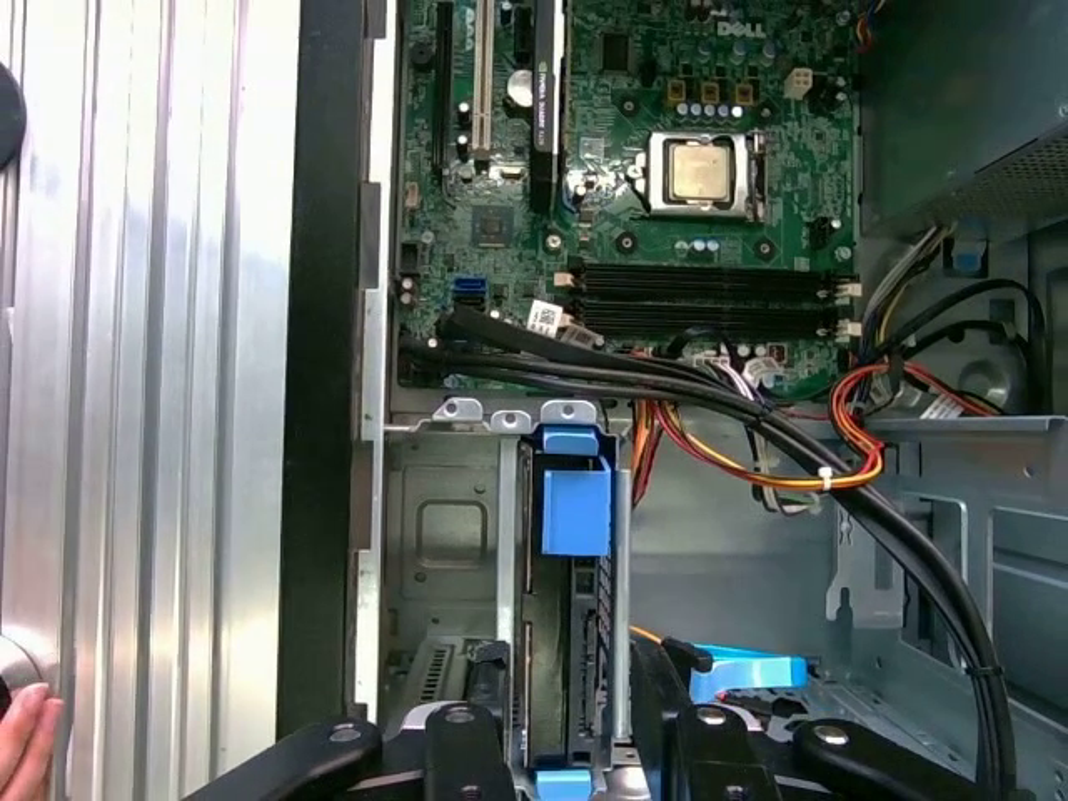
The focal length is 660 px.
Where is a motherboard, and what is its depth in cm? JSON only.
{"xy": [628, 167], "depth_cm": 35.7}
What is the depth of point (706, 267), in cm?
35.2
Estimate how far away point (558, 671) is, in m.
0.21
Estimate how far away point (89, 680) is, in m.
0.35
